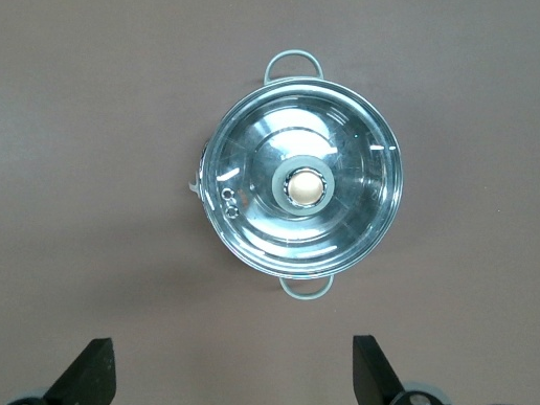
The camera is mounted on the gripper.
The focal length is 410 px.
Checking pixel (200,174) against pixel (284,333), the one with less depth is pixel (200,174).
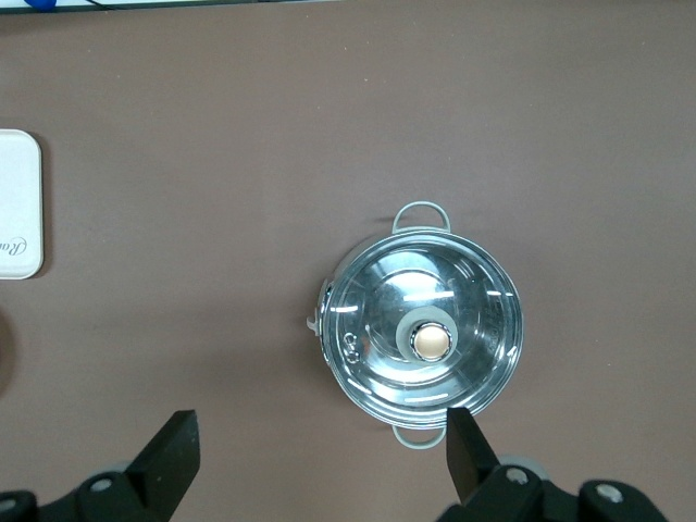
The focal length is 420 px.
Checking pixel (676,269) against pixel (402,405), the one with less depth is pixel (402,405).
